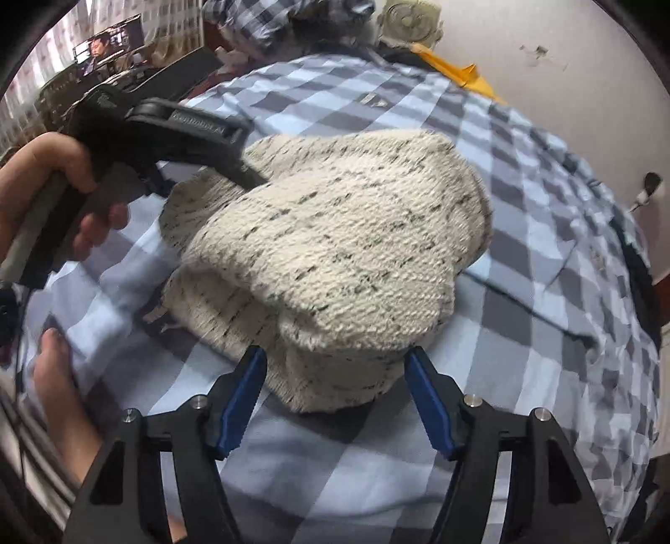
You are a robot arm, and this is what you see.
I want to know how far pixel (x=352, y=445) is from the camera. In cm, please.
14.8 centimeters.
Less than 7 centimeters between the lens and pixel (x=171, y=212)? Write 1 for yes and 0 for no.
0
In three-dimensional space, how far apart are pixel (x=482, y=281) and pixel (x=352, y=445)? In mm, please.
186 millimeters.
